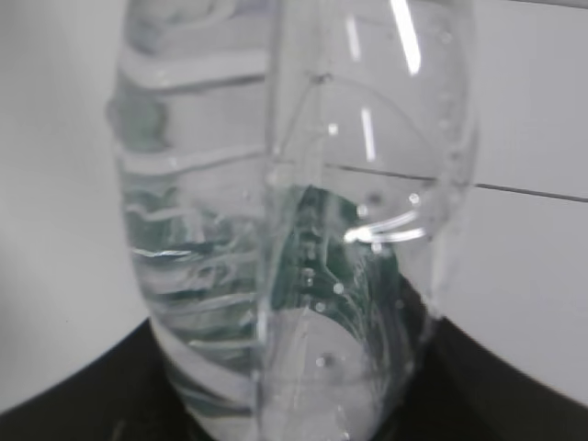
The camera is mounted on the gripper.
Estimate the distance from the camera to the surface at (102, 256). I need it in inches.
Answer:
roughly 12.4 inches
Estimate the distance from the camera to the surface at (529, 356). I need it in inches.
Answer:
roughly 12.7 inches
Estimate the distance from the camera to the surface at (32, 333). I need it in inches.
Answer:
roughly 9.8 inches
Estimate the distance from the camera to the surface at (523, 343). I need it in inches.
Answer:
roughly 12.7 inches
